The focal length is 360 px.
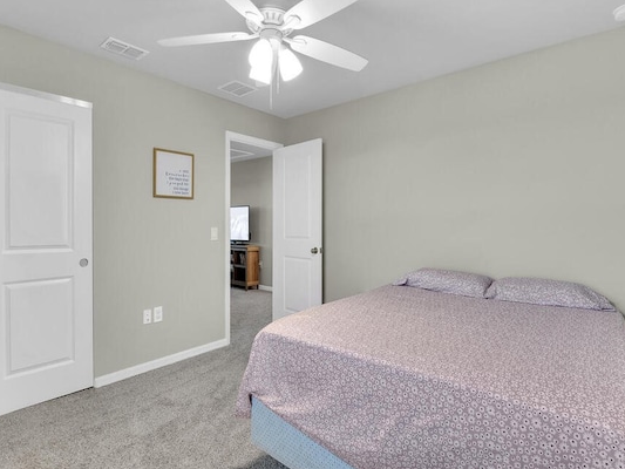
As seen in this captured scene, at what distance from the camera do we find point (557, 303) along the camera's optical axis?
230 cm

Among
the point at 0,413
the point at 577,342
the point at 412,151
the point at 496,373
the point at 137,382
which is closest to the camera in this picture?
the point at 496,373

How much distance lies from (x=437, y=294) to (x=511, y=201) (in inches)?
36.1

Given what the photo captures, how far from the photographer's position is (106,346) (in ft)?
8.89

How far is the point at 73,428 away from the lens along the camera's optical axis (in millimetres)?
2098

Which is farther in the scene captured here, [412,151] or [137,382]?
[412,151]

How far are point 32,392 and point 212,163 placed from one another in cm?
217

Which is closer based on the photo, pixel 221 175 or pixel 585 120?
pixel 585 120

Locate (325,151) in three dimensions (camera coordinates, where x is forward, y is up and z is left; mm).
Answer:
(3860, 897, -136)

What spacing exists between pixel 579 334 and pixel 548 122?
1.56 metres

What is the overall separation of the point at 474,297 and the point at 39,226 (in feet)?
9.71

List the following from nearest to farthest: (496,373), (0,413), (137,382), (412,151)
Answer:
(496,373)
(0,413)
(137,382)
(412,151)

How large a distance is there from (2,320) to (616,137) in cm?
403

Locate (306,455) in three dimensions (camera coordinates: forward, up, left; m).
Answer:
(1.57, -0.94, 0.03)

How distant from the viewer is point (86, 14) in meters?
2.05

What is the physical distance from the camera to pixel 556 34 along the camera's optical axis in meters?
2.36

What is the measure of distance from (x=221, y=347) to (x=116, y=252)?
1353mm

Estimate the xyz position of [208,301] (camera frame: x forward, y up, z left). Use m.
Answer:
(3.40, -0.63, 0.99)

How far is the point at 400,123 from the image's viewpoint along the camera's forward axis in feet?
10.8

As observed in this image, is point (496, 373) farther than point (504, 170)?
No

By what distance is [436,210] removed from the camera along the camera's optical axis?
3112mm

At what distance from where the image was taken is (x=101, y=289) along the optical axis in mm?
2669

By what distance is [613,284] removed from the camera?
7.75 feet
